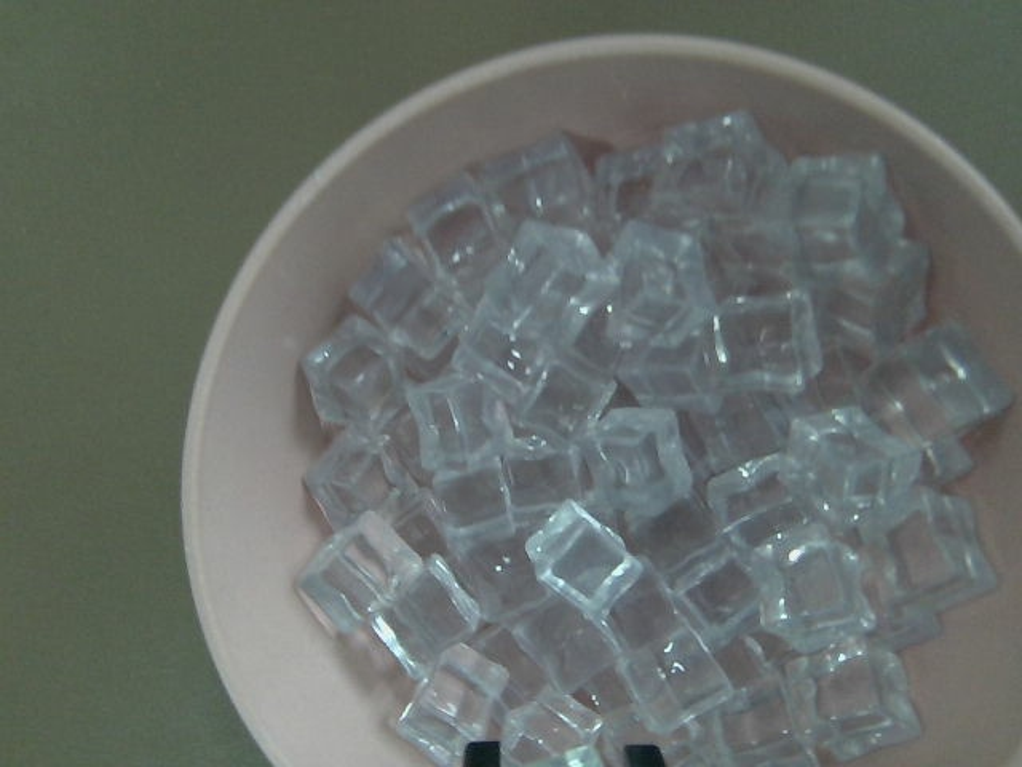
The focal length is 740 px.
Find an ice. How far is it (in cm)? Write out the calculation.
Position in the image: (363, 566)
Opposite edges: (313, 613), (396, 536)
Size in the image = √((396 − 313)² + (613 − 536)²) = 113 px
True size ≈ 3.0 cm
Depth = focal length × true size / size in the image = 740 × 3.0 / 113 = 19.6 cm
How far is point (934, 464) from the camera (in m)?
0.188
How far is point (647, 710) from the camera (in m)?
0.211
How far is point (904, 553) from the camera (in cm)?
19.5
